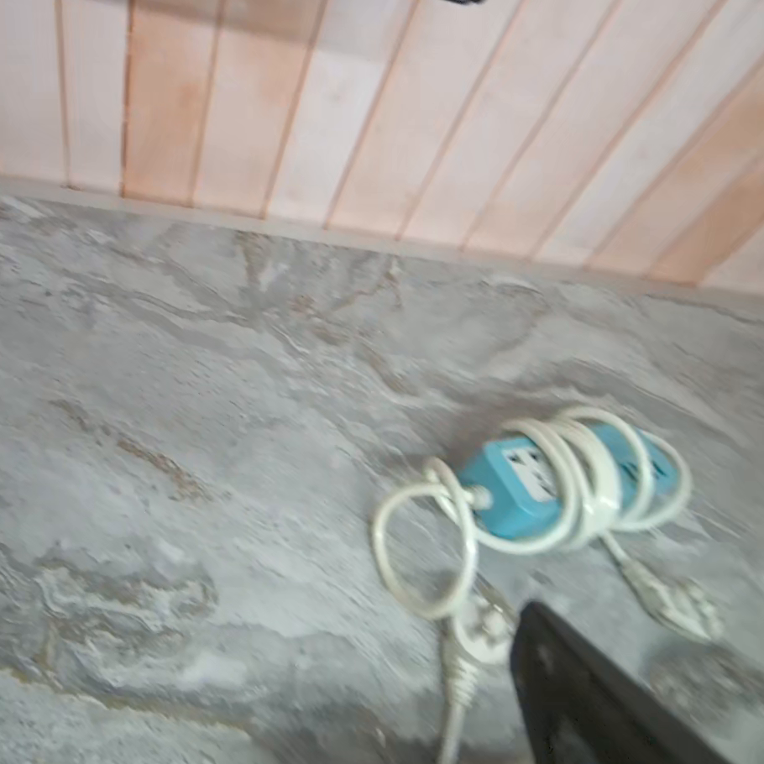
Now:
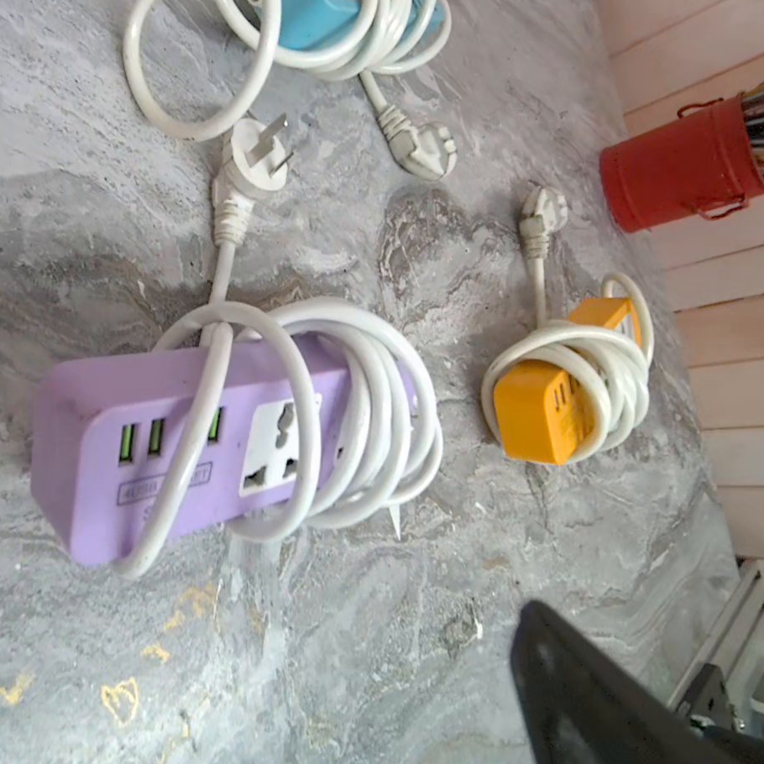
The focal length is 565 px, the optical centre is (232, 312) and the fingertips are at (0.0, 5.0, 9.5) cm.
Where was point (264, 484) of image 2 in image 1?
out of view
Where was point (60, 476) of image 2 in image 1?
out of view
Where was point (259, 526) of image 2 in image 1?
out of view
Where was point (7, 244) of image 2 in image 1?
[286, 691]
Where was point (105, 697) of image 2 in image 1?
out of view
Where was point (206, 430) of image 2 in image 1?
out of view
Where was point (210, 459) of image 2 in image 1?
out of view
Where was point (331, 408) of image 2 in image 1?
out of view
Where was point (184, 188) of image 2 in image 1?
[419, 646]
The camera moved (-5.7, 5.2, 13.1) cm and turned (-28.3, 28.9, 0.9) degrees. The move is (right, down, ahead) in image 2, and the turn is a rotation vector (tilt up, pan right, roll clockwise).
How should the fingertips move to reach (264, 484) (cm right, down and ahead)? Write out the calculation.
Match in image 1: out of view, so can't triangulate
Depth by eye: about 20.1 cm
Right of the camera: about 1.1 cm
Down from the camera: about 5.7 cm
From the fingertips = (right, down, depth) - fingertips = (1.1, 5.7, 20.1) - (0.0, 5.0, 9.5) = (1.1, 0.7, 10.6) cm
Between the fingers? no
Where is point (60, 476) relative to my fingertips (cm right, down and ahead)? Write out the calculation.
Match in image 1: out of view, so can't triangulate
Depth by eye: about 15.9 cm
Right of the camera: about -4.8 cm
Down from the camera: about 4.3 cm
From the fingertips = (right, down, depth) - fingertips = (-4.8, 4.3, 15.9) - (0.0, 5.0, 9.5) = (-4.8, -0.7, 6.4) cm
Between the fingers? no
